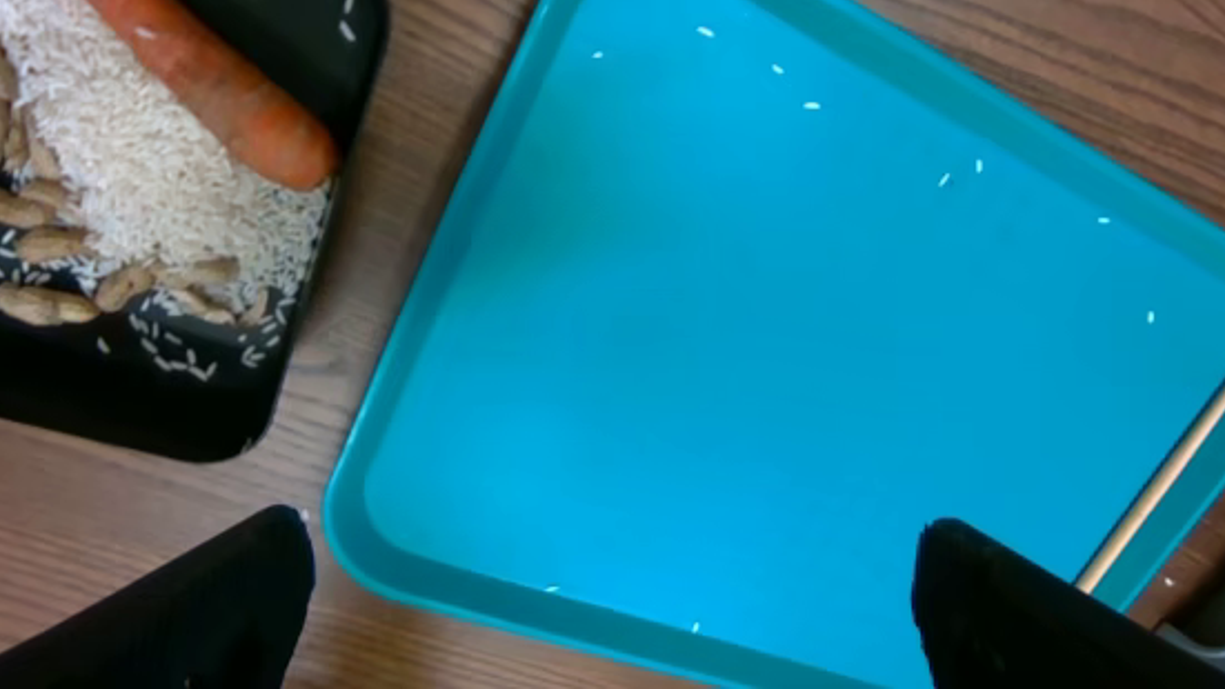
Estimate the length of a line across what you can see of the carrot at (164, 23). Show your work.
True size ≈ 2.1 cm
Edges: (137, 56), (180, 5)
Size in the image = √((180 − 137)² + (56 − 5)²) = 67 px
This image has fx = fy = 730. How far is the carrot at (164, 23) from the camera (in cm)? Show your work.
Depth = focal length × true size ÷ size in the image = 730 × 2.1 ÷ 67 = 22.9 cm
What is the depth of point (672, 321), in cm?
30.8
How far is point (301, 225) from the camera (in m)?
0.26
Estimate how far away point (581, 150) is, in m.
0.28
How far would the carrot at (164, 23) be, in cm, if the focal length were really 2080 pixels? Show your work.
Depth = focal length × true size ÷ size in the image = 2080 × 2.1 ÷ 67 = 65.2 cm
